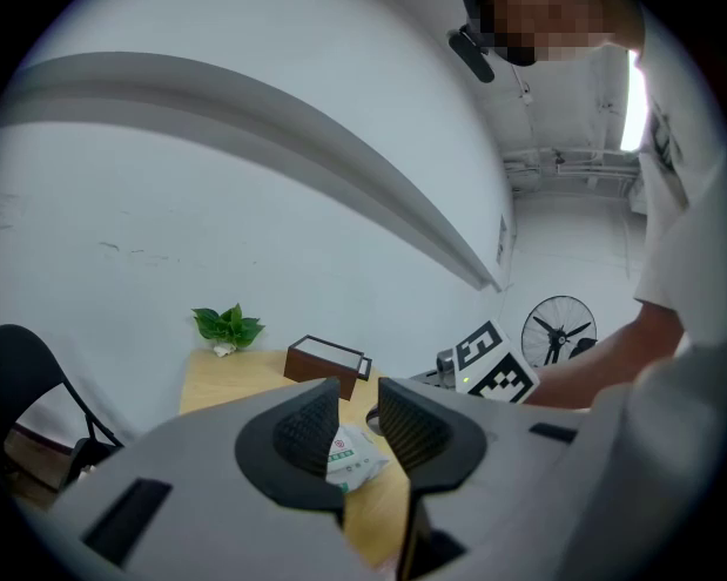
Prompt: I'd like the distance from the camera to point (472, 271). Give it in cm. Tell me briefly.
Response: Looks like 168.5 cm.

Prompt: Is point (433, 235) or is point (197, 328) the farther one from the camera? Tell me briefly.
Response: Point (433, 235) is more distant.

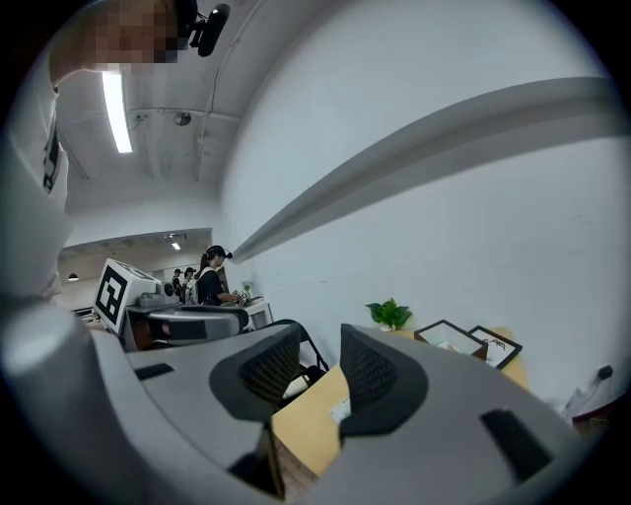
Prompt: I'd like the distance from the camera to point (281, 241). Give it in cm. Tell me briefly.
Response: Looks like 128.6 cm.

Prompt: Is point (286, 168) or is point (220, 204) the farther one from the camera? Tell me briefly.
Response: Point (220, 204) is more distant.

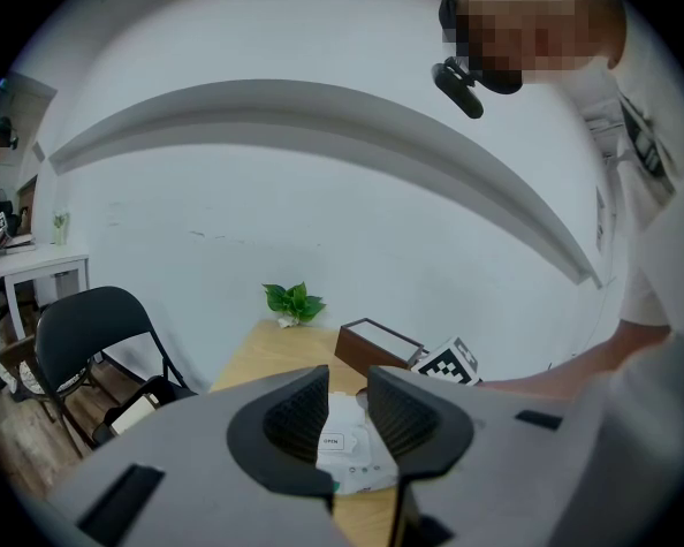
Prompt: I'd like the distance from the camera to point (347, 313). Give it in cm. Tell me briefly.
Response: Looks like 63.4 cm.

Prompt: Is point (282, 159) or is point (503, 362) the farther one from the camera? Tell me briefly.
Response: Point (503, 362) is more distant.

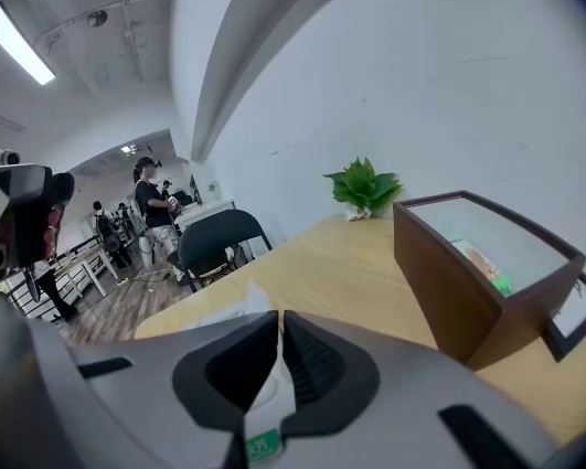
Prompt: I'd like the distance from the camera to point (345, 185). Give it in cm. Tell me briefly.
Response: Looks like 40.8 cm.

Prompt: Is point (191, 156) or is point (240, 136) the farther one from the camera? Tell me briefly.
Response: Point (191, 156) is more distant.

